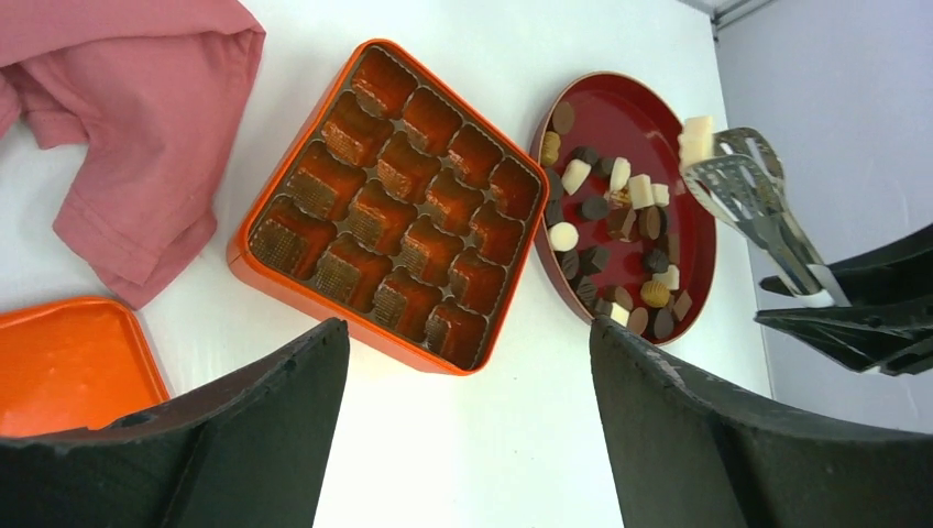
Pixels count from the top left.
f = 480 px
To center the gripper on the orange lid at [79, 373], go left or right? Looks like left.
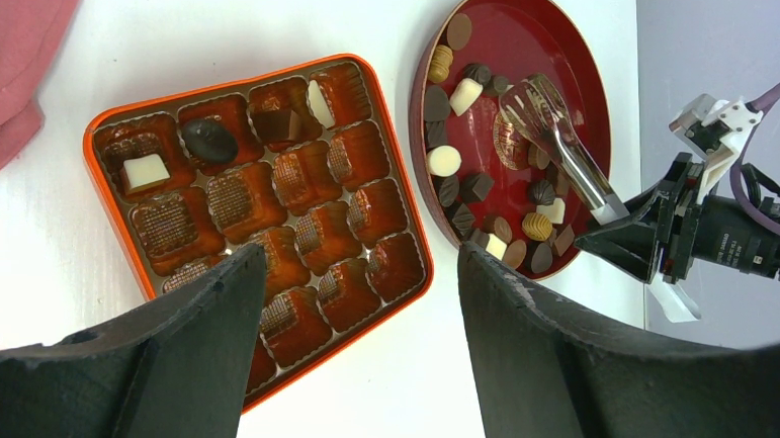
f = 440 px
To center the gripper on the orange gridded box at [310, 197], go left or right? Looks like left.
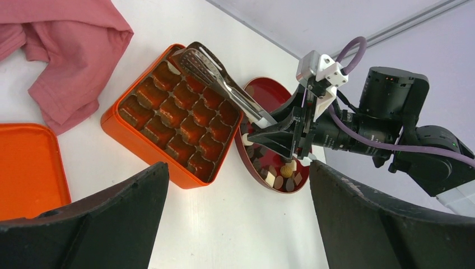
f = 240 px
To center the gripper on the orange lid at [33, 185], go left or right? Looks like left.
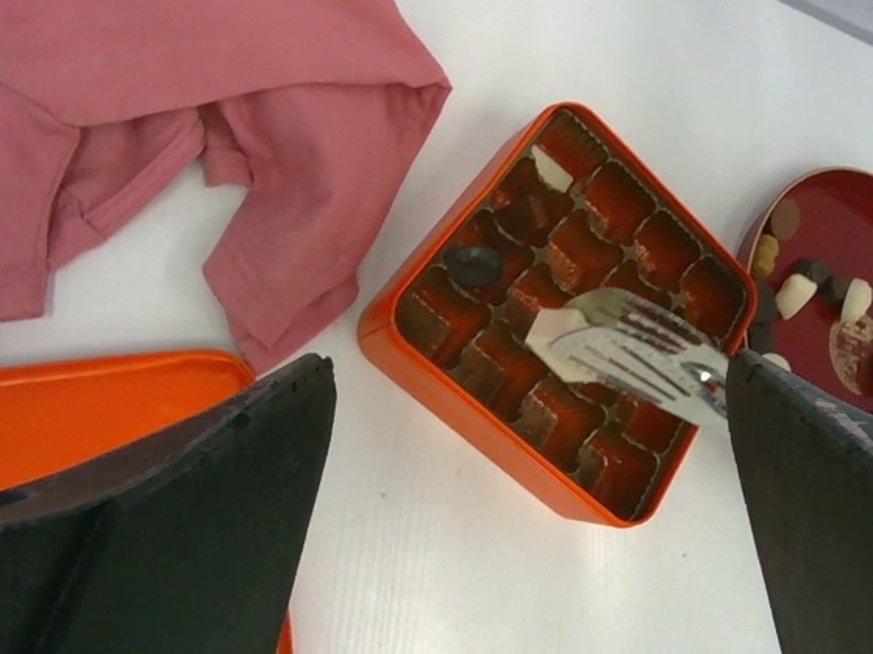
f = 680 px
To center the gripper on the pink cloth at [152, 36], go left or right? Looks like left.
